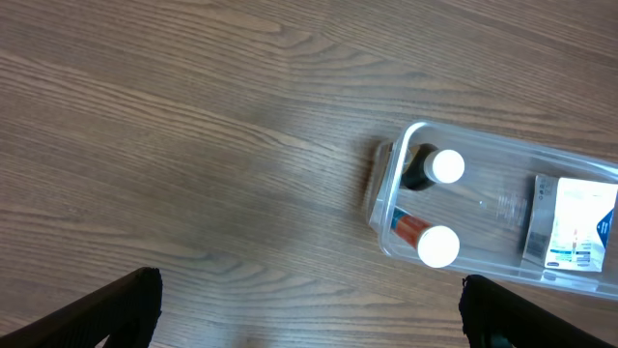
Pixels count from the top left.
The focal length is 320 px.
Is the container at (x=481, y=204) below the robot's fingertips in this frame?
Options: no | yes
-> no
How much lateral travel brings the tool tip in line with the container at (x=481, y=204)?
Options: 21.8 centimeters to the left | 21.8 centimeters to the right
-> 21.8 centimeters to the right
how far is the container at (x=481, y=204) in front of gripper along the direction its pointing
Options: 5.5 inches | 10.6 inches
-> 10.6 inches
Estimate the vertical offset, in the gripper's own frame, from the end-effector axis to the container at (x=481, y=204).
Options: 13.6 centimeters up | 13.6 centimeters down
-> 13.6 centimeters down
